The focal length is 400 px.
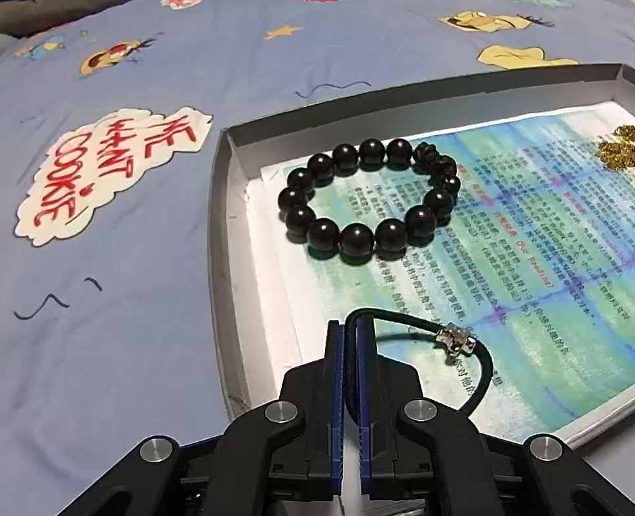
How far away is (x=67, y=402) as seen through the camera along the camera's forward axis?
0.139m

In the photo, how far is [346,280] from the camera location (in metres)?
0.166

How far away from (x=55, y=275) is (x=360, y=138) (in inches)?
7.43

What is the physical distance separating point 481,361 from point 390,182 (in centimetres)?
10.7

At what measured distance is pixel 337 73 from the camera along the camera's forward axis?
12.05 inches

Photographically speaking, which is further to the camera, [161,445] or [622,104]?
[622,104]

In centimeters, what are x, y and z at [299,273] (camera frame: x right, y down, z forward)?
(-0.8, 0.7, 17.2)

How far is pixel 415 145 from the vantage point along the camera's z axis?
0.729ft

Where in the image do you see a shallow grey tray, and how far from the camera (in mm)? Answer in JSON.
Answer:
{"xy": [223, 219], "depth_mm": 168}

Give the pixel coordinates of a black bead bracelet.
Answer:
(369,208)

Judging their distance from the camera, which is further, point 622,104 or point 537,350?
point 622,104

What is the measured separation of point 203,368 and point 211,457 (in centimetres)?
8.0

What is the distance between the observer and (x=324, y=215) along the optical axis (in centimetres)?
19.4

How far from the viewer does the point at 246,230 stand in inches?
7.42

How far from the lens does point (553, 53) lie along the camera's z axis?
31.8 cm

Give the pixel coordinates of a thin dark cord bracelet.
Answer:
(461, 348)

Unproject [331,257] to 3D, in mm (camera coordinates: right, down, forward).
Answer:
(6, 0, 176)

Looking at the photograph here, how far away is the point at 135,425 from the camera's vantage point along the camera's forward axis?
0.133 meters

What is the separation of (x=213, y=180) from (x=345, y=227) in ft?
0.206

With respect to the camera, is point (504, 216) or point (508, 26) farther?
point (508, 26)
